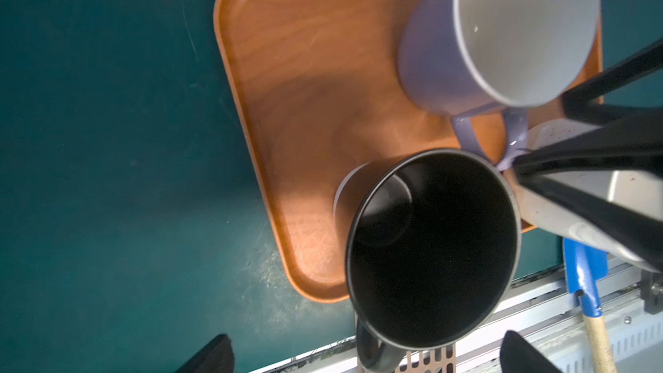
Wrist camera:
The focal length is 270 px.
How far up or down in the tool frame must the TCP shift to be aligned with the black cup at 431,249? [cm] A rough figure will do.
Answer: Down by 3 cm
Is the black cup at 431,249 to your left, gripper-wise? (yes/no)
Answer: No
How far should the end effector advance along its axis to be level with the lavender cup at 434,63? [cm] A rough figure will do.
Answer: Around 10 cm
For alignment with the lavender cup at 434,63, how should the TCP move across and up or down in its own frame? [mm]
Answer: Right by 37 mm, up by 73 mm
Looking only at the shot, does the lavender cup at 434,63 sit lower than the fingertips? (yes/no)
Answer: No
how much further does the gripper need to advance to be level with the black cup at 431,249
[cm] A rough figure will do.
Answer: Around 8 cm
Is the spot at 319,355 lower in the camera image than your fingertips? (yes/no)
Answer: Yes
